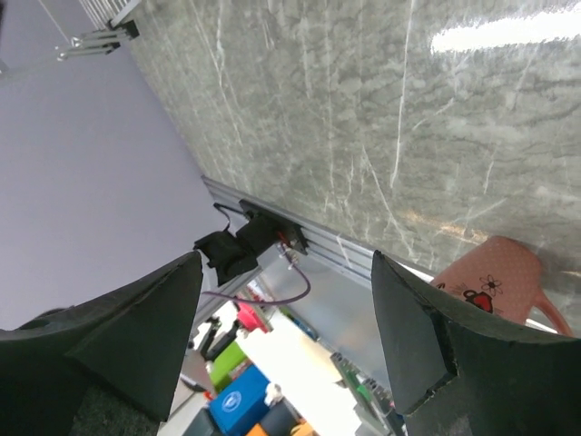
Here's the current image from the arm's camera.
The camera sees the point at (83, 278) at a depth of 30.7 inches.
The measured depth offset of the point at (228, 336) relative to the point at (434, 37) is 54.4 inches.
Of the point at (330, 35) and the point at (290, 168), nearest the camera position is the point at (330, 35).
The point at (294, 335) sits 63.4 inches from the camera.
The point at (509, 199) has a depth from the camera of 9.8 inches.
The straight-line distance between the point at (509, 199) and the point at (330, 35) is 7.1 inches.
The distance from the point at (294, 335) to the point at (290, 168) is 50.4 inches.
